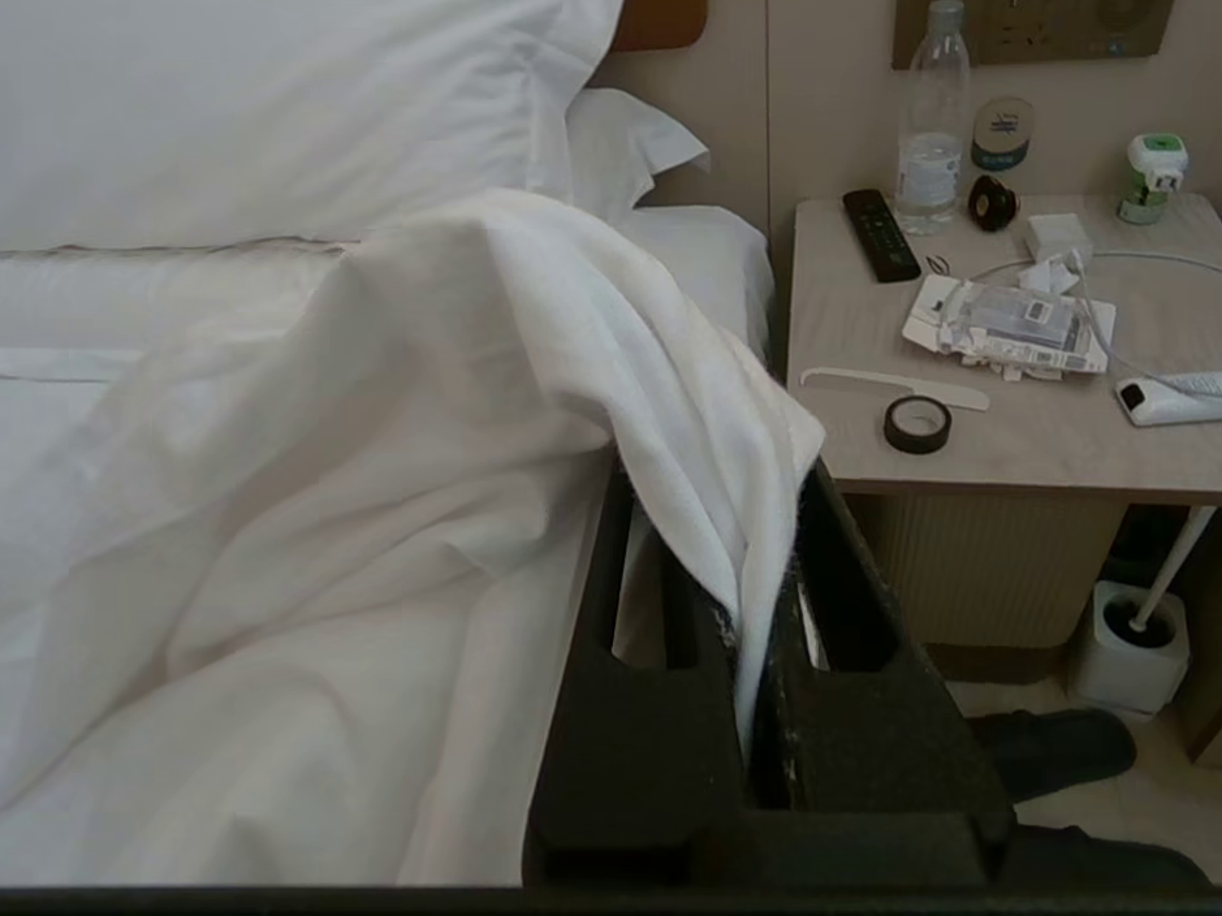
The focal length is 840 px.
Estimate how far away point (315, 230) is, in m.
0.735
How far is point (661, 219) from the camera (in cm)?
93.6
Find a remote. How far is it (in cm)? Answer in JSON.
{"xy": [875, 224], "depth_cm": 97.1}
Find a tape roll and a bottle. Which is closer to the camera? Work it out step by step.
Tape roll: pixel (915, 417), depth ≈ 75.0 cm
Bottle: pixel (938, 87), depth ≈ 89.1 cm
Comparison: 75.0 < 89.1
Answer: tape roll
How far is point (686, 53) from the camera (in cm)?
95.4
